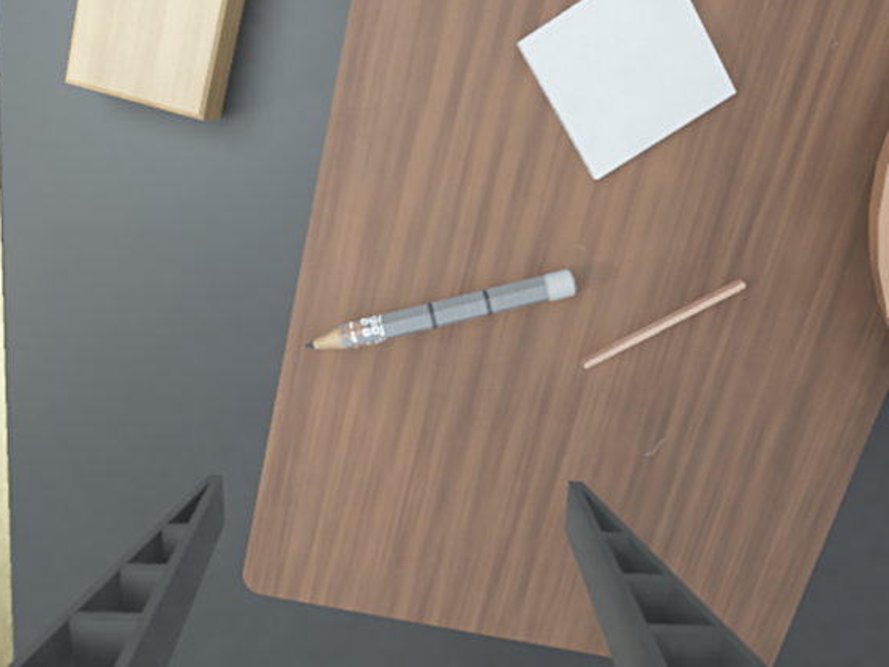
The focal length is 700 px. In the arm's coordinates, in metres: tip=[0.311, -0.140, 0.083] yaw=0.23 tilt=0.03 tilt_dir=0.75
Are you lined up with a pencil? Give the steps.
Pencil: pixel (449, 312)
Going straight down, the gripper lands at: (387, 336)
Error right in the picture: about 0.023 m
Error up in the picture: about 0.013 m
Picture right, in the arm's axes = (cos(yaw), sin(yaw)) = (cos(0.23), sin(0.23)) = (0.974, 0.228)
Picture up, in the arm's axes = (-sin(yaw), cos(yaw)) = (-0.228, 0.974)
Move = error right * picture right + error up * picture up = 0.023 * (0.974, 0.228) + 0.013 * (-0.228, 0.974) = (0.019, 0.018) m
Goal = tip + move = (0.311, -0.140) + (0.019, 0.018) = (0.330, -0.122) m
Length of the move = sqrt(0.019^2 + 0.018^2) = 0.026 m
Lined up (within 0.02 m)? 0.026 >= 0.02, so no
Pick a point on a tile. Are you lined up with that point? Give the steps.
Tile: pixel (627, 65)
Going straight down, the gripper lands at: (387, 336)
Error right in the picture: about 0.082 m
Error up in the picture: about 0.100 m
Picture right, in the arm's axes = (cos(yaw), sin(yaw)) = (cos(0.23), sin(0.23)) = (0.974, 0.228)
Picture up, in the arm's axes = (-sin(yaw), cos(yaw)) = (-0.228, 0.974)
Move = error right * picture right + error up * picture up = 0.082 * (0.974, 0.228) + 0.100 * (-0.228, 0.974) = (0.057, 0.116) m
Goal = tip + move = (0.311, -0.140) + (0.057, 0.116) = (0.368, -0.024) m
Length of the move = sqrt(0.057^2 + 0.116^2) = 0.129 m
Lined up (within 0.02 m)? 0.129 >= 0.02, so no
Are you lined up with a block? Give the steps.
Block: pixel (160, 8)
Going straight down, the gripper lands at: (387, 336)
Error right in the picture: about -0.071 m
Error up in the picture: about 0.114 m
Picture right, in the arm's axes = (cos(yaw), sin(yaw)) = (cos(0.23), sin(0.23)) = (0.974, 0.228)
Picture up, in the arm's axes = (-sin(yaw), cos(yaw)) = (-0.228, 0.974)
Move = error right * picture right + error up * picture up = -0.071 * (0.974, 0.228) + 0.114 * (-0.228, 0.974) = (-0.095, 0.095) m
Goal = tip + move = (0.311, -0.140) + (-0.095, 0.095) = (0.216, -0.045) m
Length of the move = sqrt((-0.095)^2 + 0.095^2) = 0.134 m
Lined up (within 0.02 m)? 0.134 >= 0.02, so no
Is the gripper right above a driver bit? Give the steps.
Driver bit: pixel (663, 323)
Going straight down, the gripper lands at: (387, 336)
Error right in the picture: about 0.104 m
Error up in the picture: about 0.007 m
Picture right, in the arm's axes = (cos(yaw), sin(yaw)) = (cos(0.23), sin(0.23)) = (0.974, 0.228)
Picture up, in the arm's axes = (-sin(yaw), cos(yaw)) = (-0.228, 0.974)
Move = error right * picture right + error up * picture up = 0.104 * (0.974, 0.228) + 0.007 * (-0.228, 0.974) = (0.100, 0.031) m
Goal = tip + move = (0.311, -0.140) + (0.100, 0.031) = (0.411, -0.109) m
Length of the move = sqrt(0.100^2 + 0.031^2) = 0.105 m
Lined up (within 0.02 m)? 0.105 >= 0.02, so no
